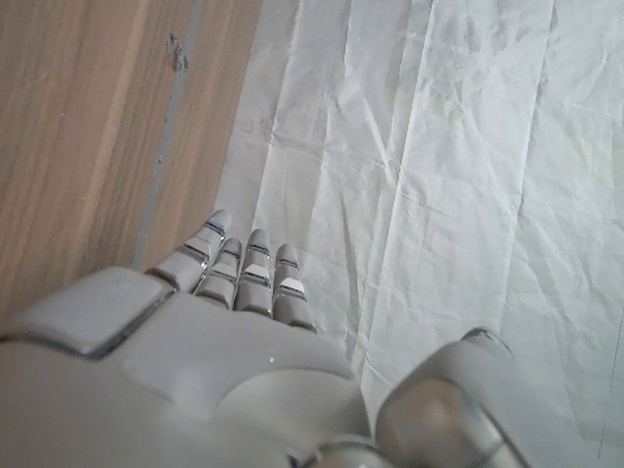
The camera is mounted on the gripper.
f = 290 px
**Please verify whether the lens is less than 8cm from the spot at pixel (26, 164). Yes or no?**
no

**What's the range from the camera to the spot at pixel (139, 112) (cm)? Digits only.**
19.3

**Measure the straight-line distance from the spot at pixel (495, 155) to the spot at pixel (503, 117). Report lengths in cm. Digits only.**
6.9

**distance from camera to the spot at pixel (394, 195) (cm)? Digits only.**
55.9

